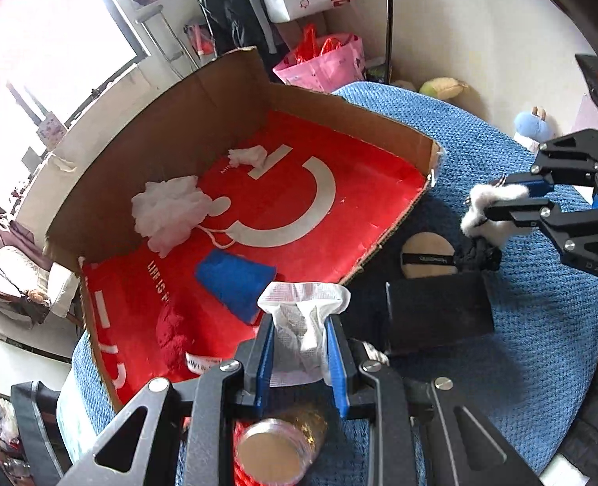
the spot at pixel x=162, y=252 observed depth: 0.245 m
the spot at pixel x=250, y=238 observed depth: 0.244 m
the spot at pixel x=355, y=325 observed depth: 0.181 m
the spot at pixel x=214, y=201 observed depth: 0.290 m
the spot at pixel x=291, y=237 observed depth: 0.233 m
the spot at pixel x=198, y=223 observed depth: 0.275 m
